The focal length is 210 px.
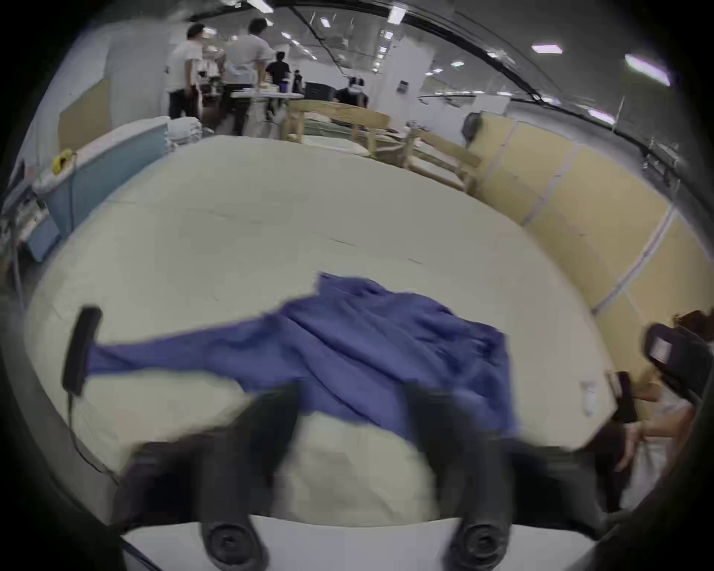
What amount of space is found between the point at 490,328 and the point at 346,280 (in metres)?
0.262

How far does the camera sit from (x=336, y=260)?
0.352 meters

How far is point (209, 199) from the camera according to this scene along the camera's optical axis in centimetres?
36.7

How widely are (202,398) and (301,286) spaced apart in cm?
19.9

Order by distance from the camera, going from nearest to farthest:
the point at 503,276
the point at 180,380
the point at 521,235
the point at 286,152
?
the point at 180,380 → the point at 503,276 → the point at 286,152 → the point at 521,235

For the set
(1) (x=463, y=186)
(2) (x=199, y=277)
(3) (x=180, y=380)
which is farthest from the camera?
(1) (x=463, y=186)

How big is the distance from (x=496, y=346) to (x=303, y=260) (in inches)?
13.72

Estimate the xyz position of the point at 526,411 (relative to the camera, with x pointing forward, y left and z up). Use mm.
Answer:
(246, -292, -216)

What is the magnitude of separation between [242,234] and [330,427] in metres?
0.328

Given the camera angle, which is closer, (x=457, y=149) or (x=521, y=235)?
(x=521, y=235)

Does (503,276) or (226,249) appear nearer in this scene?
(226,249)

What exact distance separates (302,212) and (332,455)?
417 mm

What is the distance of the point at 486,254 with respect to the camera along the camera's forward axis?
54.0 cm

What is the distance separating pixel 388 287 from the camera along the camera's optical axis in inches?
13.53

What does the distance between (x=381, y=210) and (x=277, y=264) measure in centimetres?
31.2

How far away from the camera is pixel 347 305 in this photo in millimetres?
286

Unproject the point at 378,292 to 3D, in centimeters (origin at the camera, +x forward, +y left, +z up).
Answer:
(33.0, -3.3, -0.8)

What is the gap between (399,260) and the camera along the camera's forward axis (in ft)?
1.312

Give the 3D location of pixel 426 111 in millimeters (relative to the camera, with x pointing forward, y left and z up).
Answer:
(4228, -1868, 4731)

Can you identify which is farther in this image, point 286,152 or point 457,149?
point 457,149

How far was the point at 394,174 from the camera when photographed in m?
0.758

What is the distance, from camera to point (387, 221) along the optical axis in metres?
0.479

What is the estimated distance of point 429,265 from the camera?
1.365 ft
